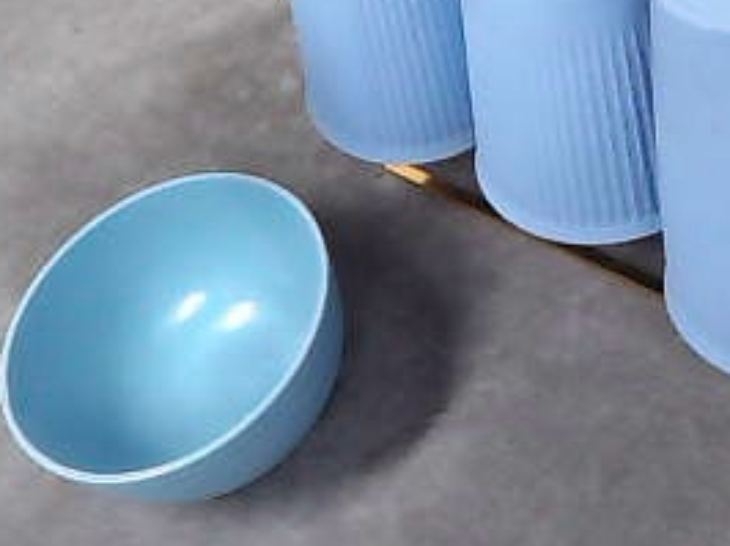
What's the camera depth reading for the point at <338, 105>, in cm? Round it. Digits only.
Answer: 42
Say the depth of the bowl at <174, 336>. (Unit: cm) Round it. Digits only.
Answer: 45
Could you estimate how far the point at <163, 308> is from the camera, in cm? Round it. Digits only.
Answer: 45
Give me the range from the camera to the point at <404, 327>. (Unit: cm) Round it. Digits only.
Answer: 44
Quick one: depth of the point at <643, 100>, in cm? Round it. Digits only.
Answer: 34
depth from camera for the point at <314, 432>
(Unit: cm) Round it. Digits only.
Answer: 42
Measure the straight-line distance from the point at <344, 426> to the bowl at <174, 336>. (Unit: cm) Round it. Digits only.
Answer: 8
Range to the point at <470, 218>, in cm? Round it. Digits only.
Answer: 46
